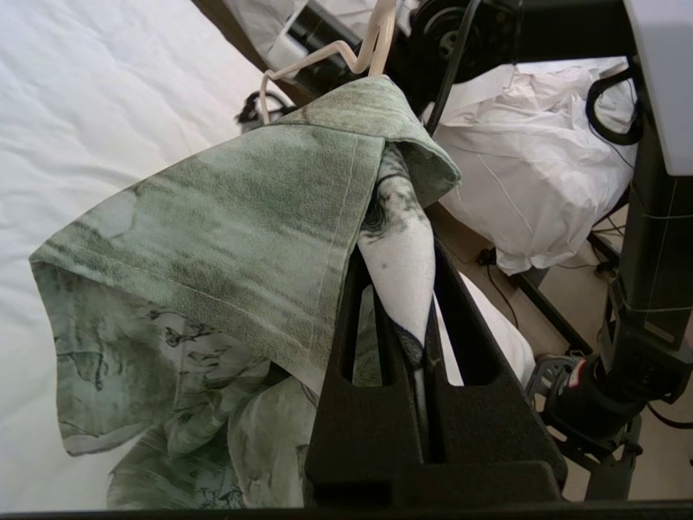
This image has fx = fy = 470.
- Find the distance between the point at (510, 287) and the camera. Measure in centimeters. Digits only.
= 165.1
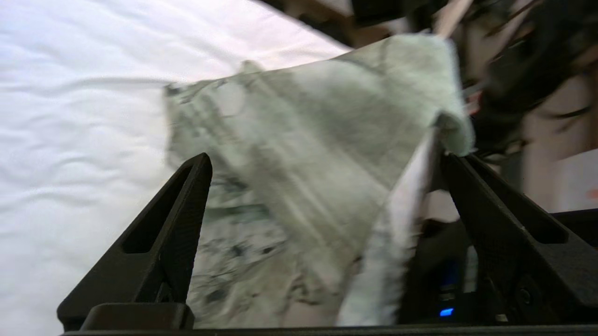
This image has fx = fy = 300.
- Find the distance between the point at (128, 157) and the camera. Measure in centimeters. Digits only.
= 44.5
